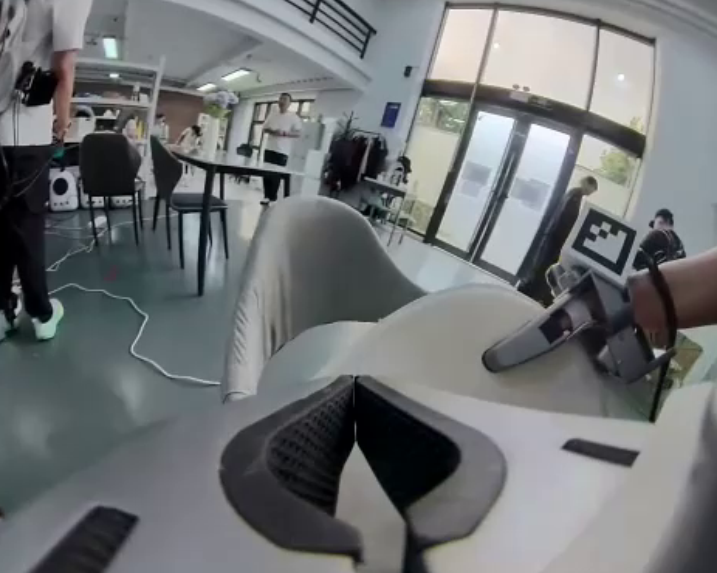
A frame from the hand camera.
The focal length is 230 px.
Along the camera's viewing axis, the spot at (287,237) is 15 inches out.
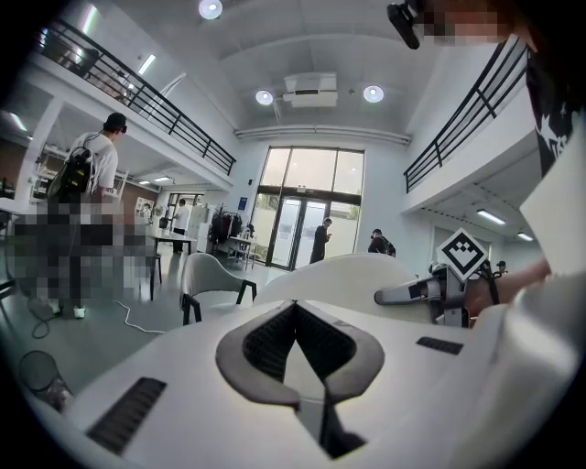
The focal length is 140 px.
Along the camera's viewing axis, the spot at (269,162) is 184 inches out.
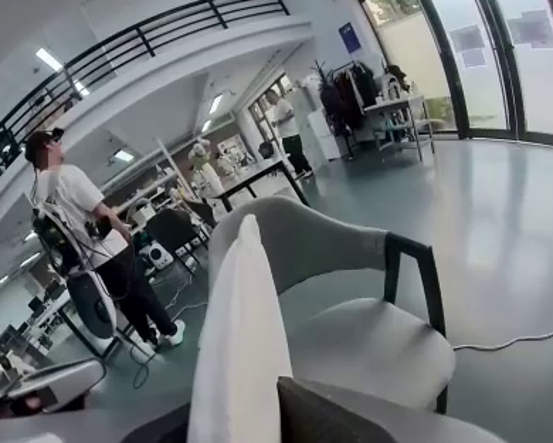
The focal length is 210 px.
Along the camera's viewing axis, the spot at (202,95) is 165 inches out.
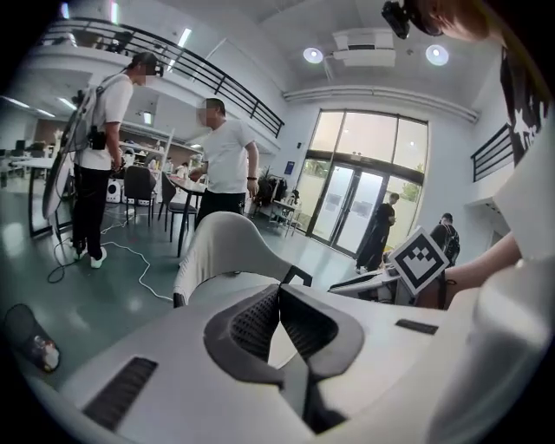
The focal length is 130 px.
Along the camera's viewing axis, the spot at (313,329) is 3 inches out.
